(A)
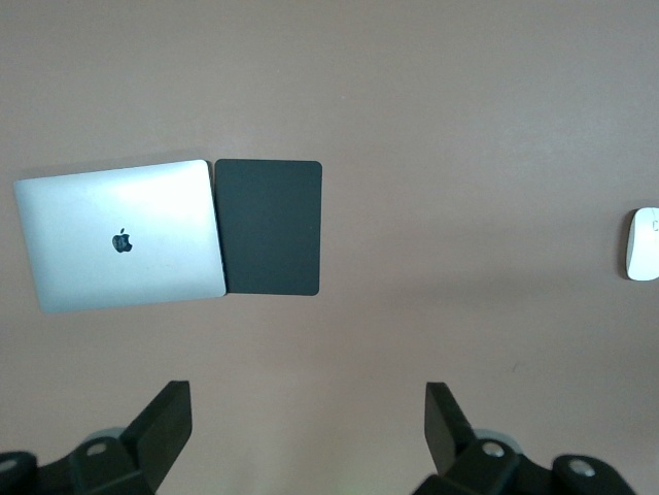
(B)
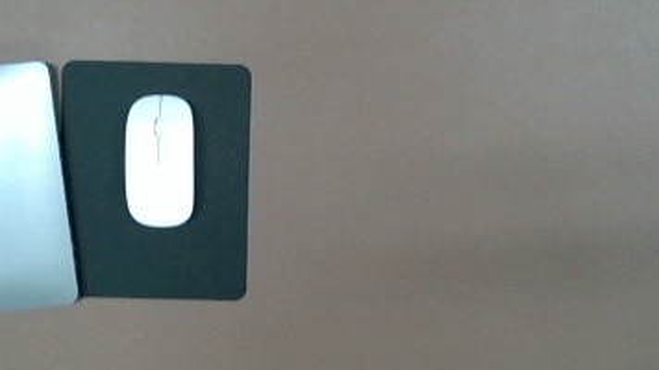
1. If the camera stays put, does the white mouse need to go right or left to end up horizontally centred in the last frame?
right
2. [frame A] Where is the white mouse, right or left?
right
